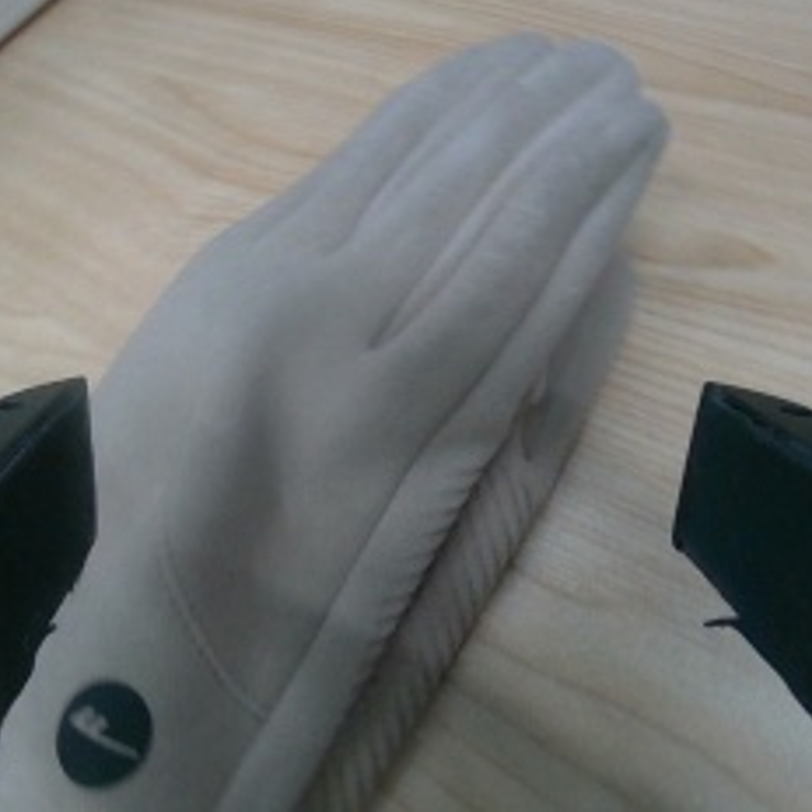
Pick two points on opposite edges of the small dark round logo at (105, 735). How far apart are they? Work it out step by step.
Physical size ~ 1.1 cm
Edges: (57, 735), (148, 735)
Apparent size = 148 - 57 = 91 px
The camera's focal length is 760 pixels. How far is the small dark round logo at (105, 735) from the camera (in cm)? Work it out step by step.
Distance from the camera = focal length * physical size / apparent size = 760 * 1.1 / 91 = 9.2 cm
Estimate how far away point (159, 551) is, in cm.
10.3
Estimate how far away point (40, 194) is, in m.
0.235
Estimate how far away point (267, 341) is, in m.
0.135
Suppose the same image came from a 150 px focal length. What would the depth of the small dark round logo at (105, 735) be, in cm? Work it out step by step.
Distance from the camera = focal length * physical size / apparent size = 150 * 1.1 / 91 = 1.8 cm
